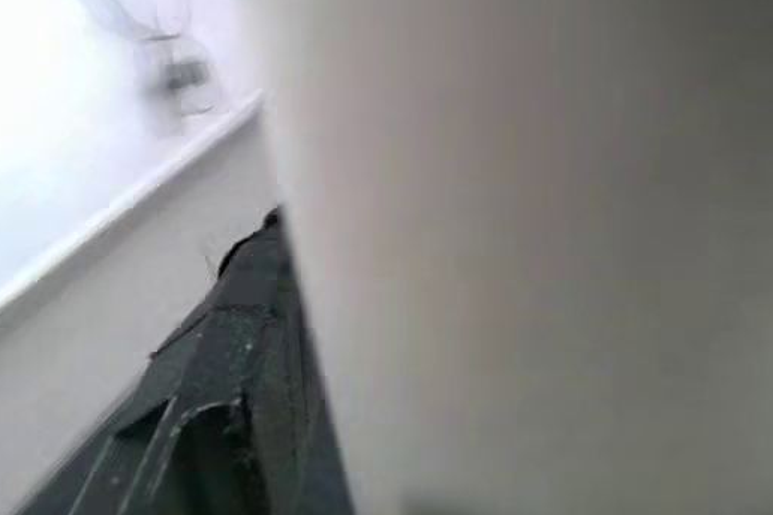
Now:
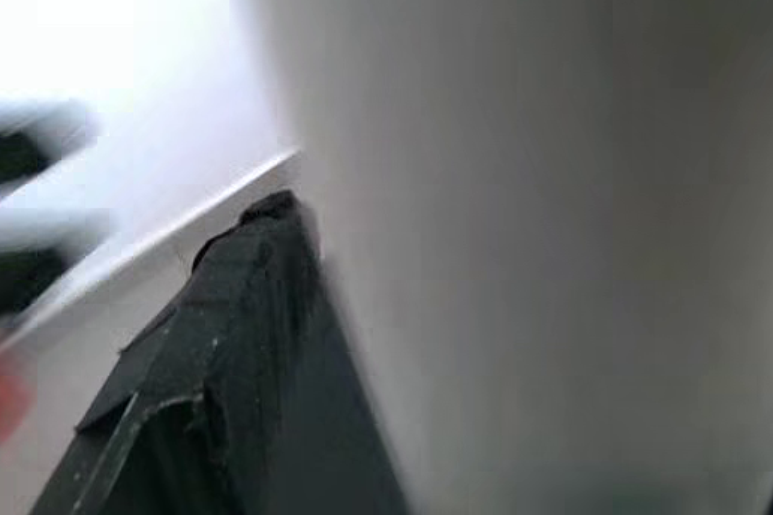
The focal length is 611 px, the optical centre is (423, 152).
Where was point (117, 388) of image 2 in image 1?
on the gripper
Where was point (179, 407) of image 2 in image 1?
on the gripper
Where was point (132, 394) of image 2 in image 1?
on the gripper
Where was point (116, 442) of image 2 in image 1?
on the gripper
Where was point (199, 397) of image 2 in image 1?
on the gripper
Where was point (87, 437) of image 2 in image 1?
on the gripper
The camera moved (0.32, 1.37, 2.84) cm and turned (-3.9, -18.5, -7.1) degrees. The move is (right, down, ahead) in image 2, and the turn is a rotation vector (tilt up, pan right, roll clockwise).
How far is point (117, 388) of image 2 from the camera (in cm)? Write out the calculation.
Same point in image 1: it moves with the camera, so can't triangulate
Estimated depth ≈ 6.2 cm
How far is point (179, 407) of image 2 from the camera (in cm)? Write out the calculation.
Same point in image 1: it moves with the camera, so can't triangulate
Estimated depth ≈ 6.0 cm
